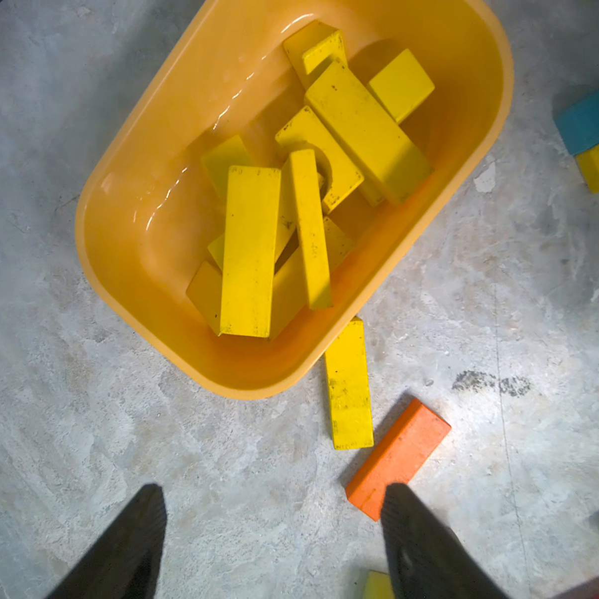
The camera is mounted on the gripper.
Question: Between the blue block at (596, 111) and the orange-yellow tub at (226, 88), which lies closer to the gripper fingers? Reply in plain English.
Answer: The orange-yellow tub sits closer.

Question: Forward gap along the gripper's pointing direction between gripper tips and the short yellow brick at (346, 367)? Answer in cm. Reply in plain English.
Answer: 13.6 cm from the fingertips.

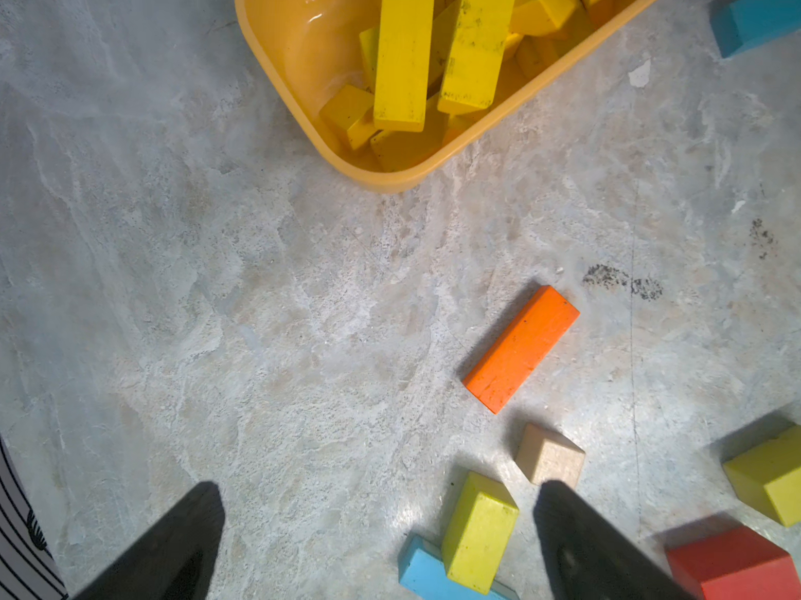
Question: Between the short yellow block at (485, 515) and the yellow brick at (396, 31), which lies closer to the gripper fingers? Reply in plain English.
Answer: The short yellow block sits closer.

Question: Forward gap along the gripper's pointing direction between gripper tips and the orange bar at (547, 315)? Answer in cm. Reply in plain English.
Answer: 14.3 cm from the fingertips.

